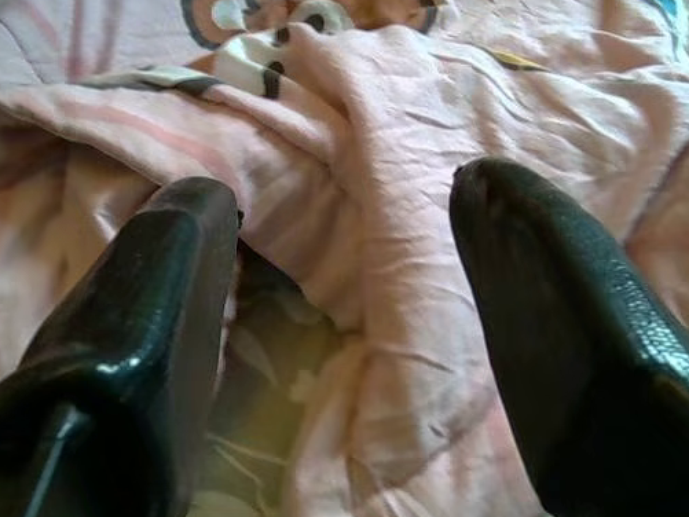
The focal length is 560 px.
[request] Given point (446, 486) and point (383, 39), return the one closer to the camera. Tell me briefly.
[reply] Point (446, 486) is nearer the lens.
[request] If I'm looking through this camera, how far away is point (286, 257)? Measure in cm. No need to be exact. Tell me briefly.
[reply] Point (286, 257) sits about 26cm away.
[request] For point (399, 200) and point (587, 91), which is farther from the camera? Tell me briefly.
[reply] Looks like point (587, 91).
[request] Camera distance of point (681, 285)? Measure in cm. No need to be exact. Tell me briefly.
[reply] Estimated at 26cm.
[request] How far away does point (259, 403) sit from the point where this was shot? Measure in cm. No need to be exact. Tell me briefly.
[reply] That's 26cm.
